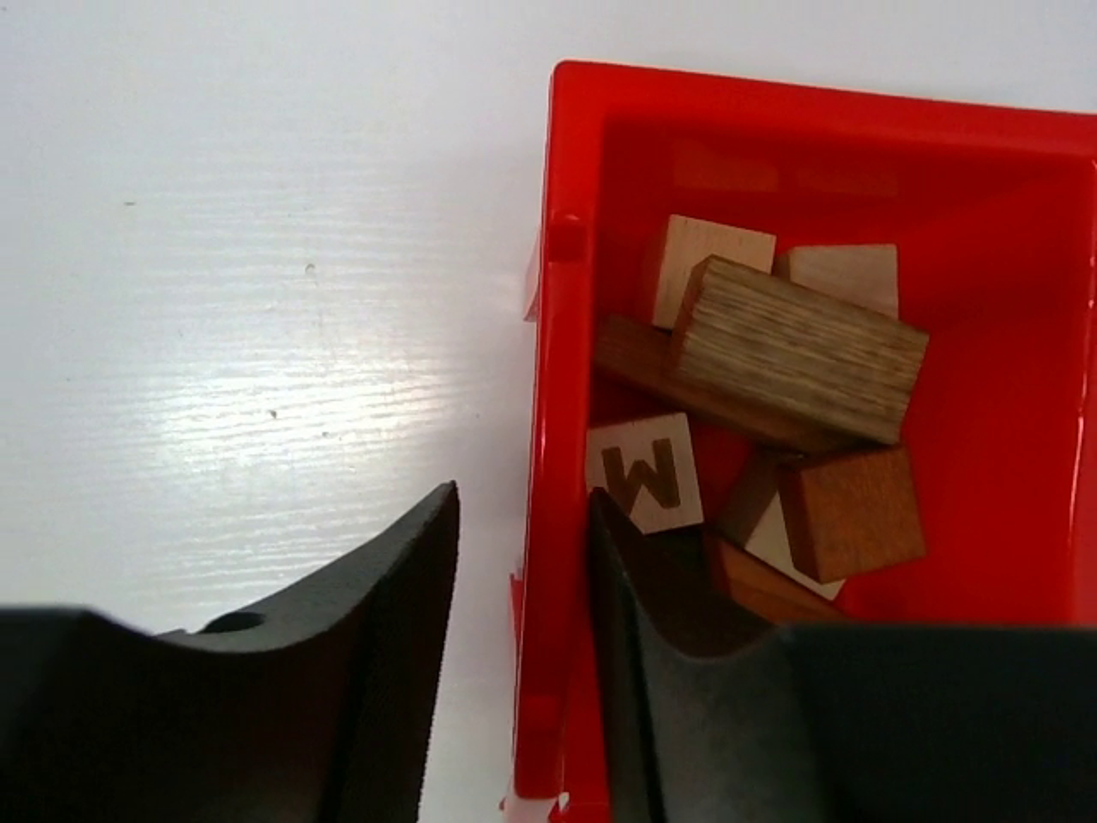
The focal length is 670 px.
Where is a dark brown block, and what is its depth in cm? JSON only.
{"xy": [851, 504], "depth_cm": 16.1}
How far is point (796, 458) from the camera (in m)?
0.169
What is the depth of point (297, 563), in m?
0.198
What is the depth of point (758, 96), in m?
0.125
